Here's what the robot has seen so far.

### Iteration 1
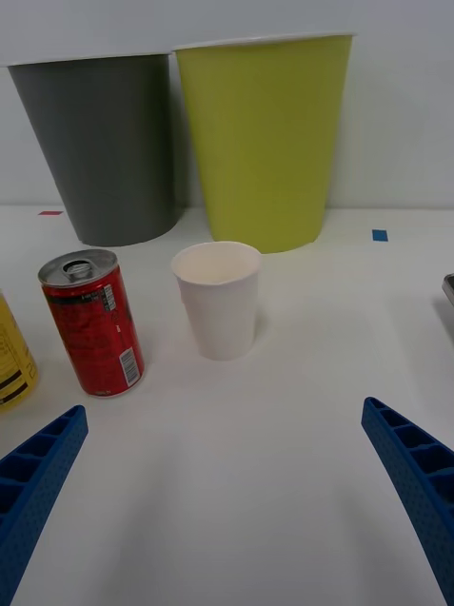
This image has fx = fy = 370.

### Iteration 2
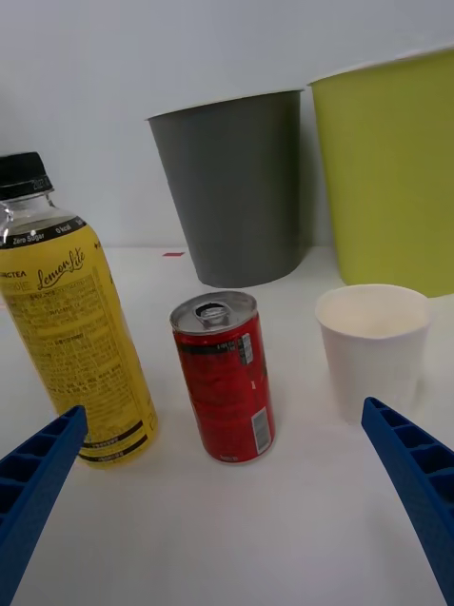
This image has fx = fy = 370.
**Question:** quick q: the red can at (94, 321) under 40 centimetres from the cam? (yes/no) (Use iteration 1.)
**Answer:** Yes.

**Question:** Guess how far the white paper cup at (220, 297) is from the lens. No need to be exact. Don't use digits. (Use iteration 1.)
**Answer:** Twenty-seven centimetres.

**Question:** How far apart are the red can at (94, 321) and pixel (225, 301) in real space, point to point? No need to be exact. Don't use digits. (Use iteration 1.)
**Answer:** Nine centimetres.

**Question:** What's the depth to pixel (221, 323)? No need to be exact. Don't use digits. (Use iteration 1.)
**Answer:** Twenty-nine centimetres.

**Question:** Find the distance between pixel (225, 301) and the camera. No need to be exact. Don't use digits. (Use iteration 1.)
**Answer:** Twenty-eight centimetres.

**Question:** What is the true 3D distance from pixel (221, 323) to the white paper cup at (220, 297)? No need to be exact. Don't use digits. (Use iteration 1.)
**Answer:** Three centimetres.

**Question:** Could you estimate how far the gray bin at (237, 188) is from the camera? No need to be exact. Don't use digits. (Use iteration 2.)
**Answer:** Forty-four centimetres.

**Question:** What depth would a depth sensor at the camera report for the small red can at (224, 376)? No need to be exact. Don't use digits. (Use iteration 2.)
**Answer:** Twenty-one centimetres.

